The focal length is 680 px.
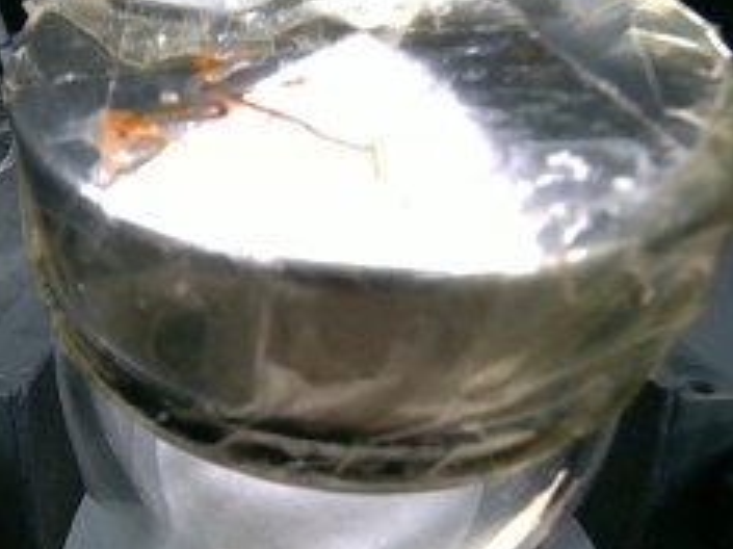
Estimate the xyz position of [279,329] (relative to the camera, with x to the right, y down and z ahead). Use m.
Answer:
(-0.006, 0.004, 0.047)

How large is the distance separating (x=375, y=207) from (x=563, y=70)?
2.4 cm

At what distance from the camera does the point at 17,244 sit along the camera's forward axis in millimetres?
1568

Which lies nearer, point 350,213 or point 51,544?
point 350,213

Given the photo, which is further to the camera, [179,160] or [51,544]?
[51,544]

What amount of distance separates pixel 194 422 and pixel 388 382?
0.02m

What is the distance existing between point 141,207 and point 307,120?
0.051 feet

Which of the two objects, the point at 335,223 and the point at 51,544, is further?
the point at 51,544

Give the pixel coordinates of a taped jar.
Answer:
(372, 223)

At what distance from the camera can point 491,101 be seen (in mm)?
58

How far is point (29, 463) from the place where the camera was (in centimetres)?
7.0

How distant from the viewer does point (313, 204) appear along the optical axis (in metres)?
0.05

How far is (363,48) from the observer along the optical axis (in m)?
0.06

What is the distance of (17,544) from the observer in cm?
7.1

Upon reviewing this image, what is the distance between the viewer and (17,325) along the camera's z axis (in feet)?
0.27

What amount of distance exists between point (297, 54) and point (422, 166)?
0.058 ft

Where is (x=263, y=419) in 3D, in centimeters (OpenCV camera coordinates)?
(-0.8, 1.1, 5.2)

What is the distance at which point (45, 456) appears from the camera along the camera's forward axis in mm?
74
